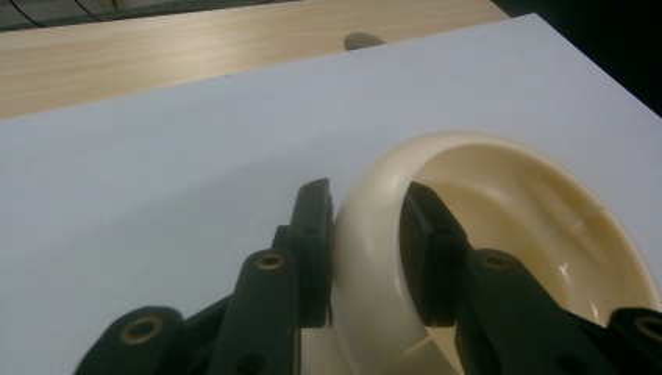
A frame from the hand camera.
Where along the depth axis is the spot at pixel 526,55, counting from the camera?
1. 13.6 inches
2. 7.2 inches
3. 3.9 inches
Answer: 1
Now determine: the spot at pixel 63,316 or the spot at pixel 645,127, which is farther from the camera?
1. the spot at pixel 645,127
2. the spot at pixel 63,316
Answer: 1
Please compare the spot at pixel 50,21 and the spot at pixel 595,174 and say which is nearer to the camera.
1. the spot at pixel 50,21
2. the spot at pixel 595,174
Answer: 2
